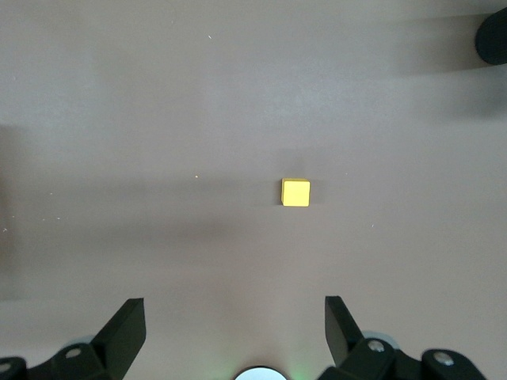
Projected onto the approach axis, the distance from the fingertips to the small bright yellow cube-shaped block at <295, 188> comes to 43.7 centimeters.
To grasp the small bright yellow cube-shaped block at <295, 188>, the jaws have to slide right.
